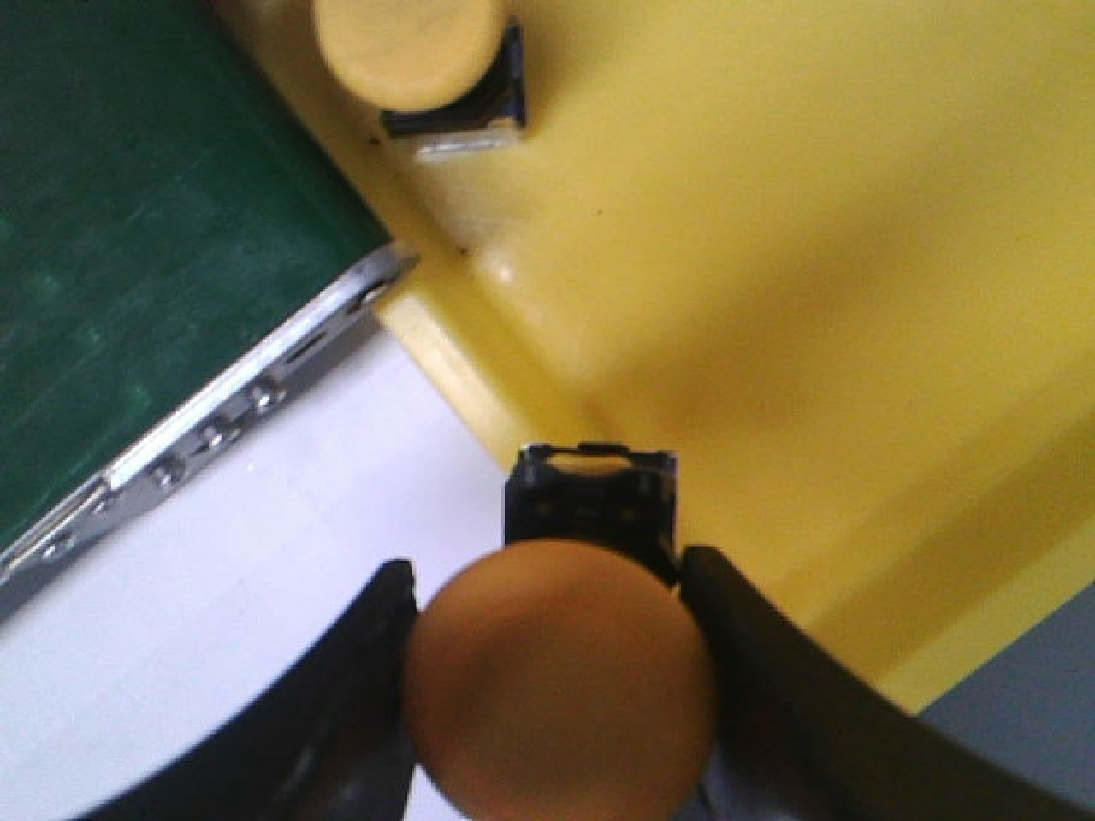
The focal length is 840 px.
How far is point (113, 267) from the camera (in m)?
0.183
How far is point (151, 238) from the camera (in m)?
0.182
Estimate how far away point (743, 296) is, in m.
0.249
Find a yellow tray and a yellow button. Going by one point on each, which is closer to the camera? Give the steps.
Yellow tray: at (781, 243), depth ≈ 24.8 cm
Yellow button: at (408, 55), depth ≈ 17.1 cm
Depths: 17.1 < 24.8
Closer to the camera: yellow button
